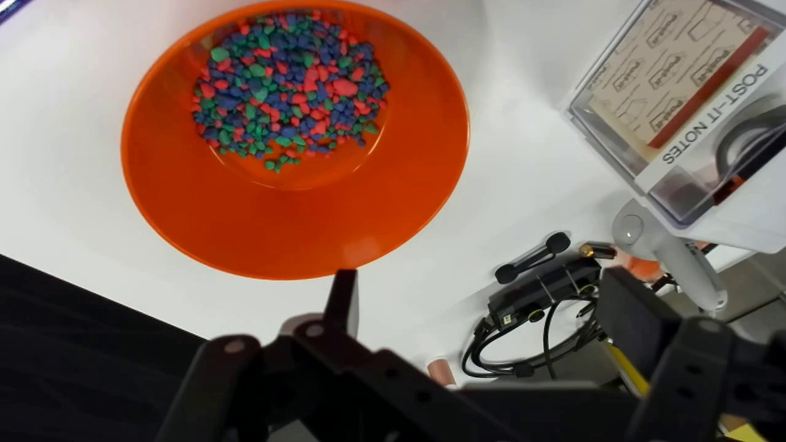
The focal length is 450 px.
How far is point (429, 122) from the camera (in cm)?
27.2
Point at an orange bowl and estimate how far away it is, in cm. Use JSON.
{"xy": [298, 223], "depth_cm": 30.6}
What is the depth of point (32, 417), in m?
1.605
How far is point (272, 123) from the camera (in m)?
0.272
